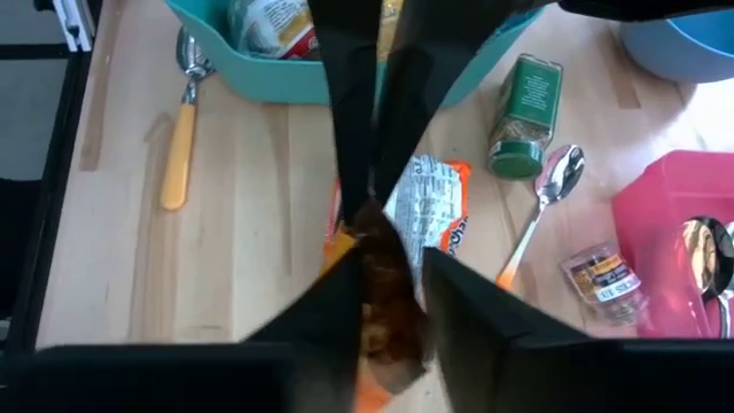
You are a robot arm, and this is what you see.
Tell me how long the green spice jar at (525, 116) is, end to end.
A: 10.9 cm
B: 2.5 cm
C: 4.1 cm
D: 6.7 cm

A

How wide should I open the fingers to get around the green spice jar at (525, 116)?
A: 4.6 cm
B: 8.2 cm

A

